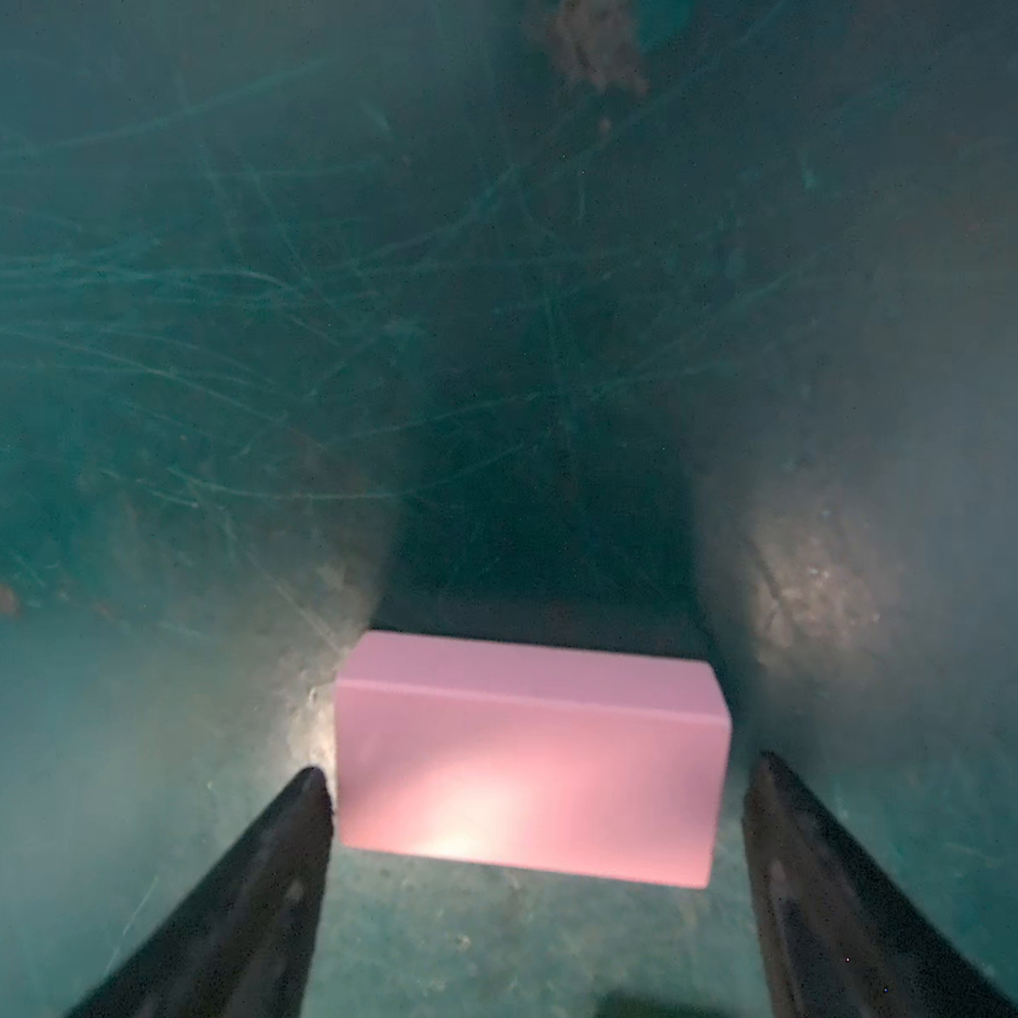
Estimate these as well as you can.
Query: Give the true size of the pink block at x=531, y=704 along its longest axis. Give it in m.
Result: approximately 0.059 m
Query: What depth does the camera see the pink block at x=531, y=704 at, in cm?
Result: approximately 8.5 cm
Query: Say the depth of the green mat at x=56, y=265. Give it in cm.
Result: approximately 9.1 cm
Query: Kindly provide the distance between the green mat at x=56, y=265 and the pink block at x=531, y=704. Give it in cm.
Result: approximately 9.9 cm
